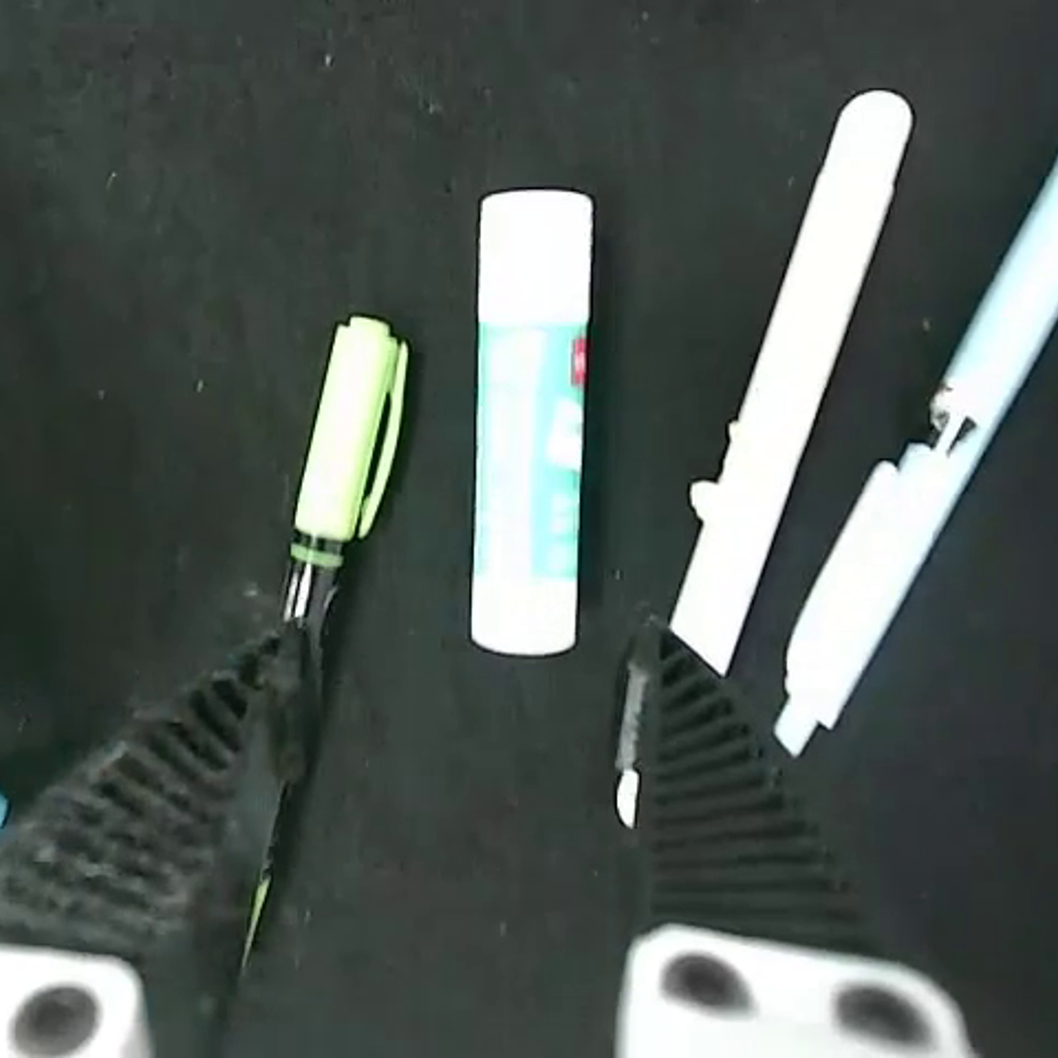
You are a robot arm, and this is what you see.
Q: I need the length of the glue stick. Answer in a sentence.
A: It comes to about 0.084m.
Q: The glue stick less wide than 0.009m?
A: No
